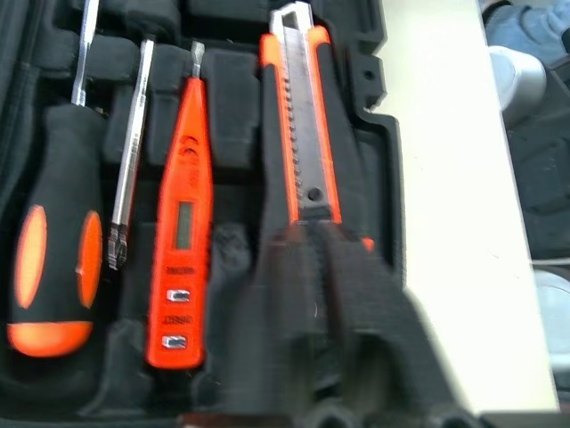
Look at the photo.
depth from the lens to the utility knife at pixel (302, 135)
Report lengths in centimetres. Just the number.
13
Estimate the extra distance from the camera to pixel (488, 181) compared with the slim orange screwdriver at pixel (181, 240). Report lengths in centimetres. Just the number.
5
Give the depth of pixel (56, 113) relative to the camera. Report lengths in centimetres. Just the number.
12
